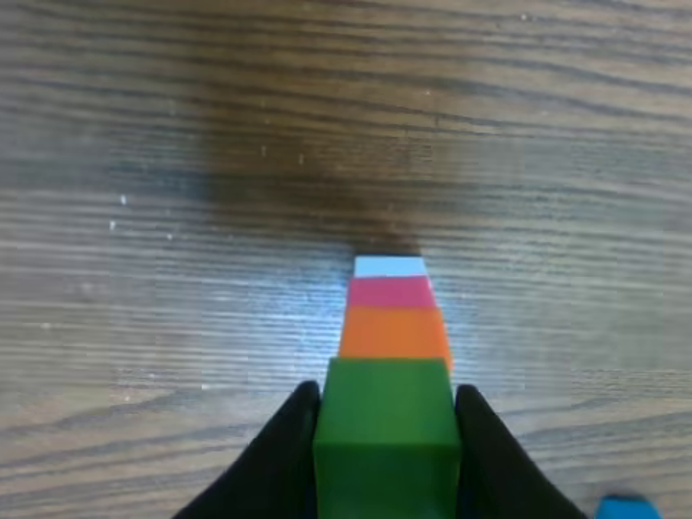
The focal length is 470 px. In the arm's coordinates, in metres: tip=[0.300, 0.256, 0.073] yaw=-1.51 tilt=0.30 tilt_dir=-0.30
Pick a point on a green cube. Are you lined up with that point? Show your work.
Green cube: at (387, 420)
Spot straight below the gripper: (388, 404)
Error right in the image ≈ -0.001 m
Error up in the image ≈ 0.004 m
Image right, in the arm's axes = (cos(yaw), sin(yaw)) = (cos(-1.51), sin(-1.51)) = (0.061, -0.998)
Image up, in the arm's axes = (-sin(yaw), cos(yaw)) = (0.998, 0.061)
Move = error right × image right + error up × image up = -0.001 × (0.061, -0.998) + 0.004 × (0.998, 0.061) = (0.004, 0.001) m
New position = tip + move = (0.300, 0.256) + (0.004, 0.001) = (0.304, 0.257) m
Distance to move = √(0.004² + 0.001²) = 0.004 m
Lined up (within 0.02 m)? 0.004 < 0.02, so yes
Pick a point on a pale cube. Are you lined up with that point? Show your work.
Pale cube: at (389, 267)
Spot straight below the gripper: (388, 404)
Error right in the image ≈ 0.004 m
Error up in the image ≈ 0.004 m
Image right, in the arm's axes = (cos(yaw), sin(yaw)) = (cos(-1.51), sin(-1.51)) = (0.061, -0.998)
Image up, in the arm's axes = (-sin(yaw), cos(yaw)) = (0.998, 0.061)
Move = error right × image right + error up × image up = 0.004 × (0.061, -0.998) + 0.004 × (0.998, 0.061) = (0.004, -0.004) m
New position = tip + move = (0.300, 0.256) + (0.004, -0.004) = (0.304, 0.252) m
Distance to move = √(0.004² + (-0.004)²) = 0.006 m
Lined up (within 0.02 m)? 0.006 < 0.02, so yes
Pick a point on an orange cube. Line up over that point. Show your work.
Orange cube: at (397, 335)
Spot straight below the gripper: (388, 404)
Error right in the image ≈ 0.003 m
Error up in the image ≈ 0.005 m
Image right, in the arm's axes = (cos(yaw), sin(yaw)) = (cos(-1.51), sin(-1.51)) = (0.061, -0.998)
Image up, in the arm's axes = (-sin(yaw), cos(yaw)) = (0.998, 0.061)
Move = error right × image right + error up × image up = 0.003 × (0.061, -0.998) + 0.005 × (0.998, 0.061) = (0.005, -0.003) m
New position = tip + move = (0.300, 0.256) + (0.005, -0.003) = (0.305, 0.253) m
Distance to move = √(0.005² + (-0.003)²) = 0.006 m
Lined up before moving (within 0.02 m)? 0.006 < 0.02, so yes
